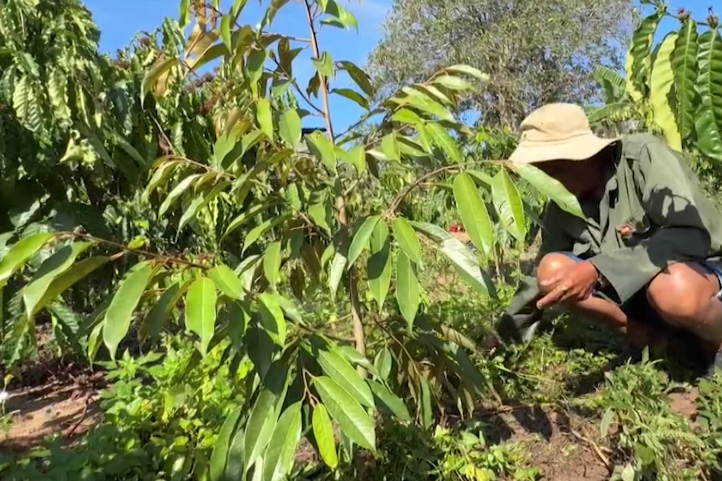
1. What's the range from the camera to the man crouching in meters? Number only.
2.37
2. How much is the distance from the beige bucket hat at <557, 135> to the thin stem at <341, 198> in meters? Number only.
0.81
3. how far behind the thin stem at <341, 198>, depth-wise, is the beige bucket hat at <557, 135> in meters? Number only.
0.54
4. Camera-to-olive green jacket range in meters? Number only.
2.35
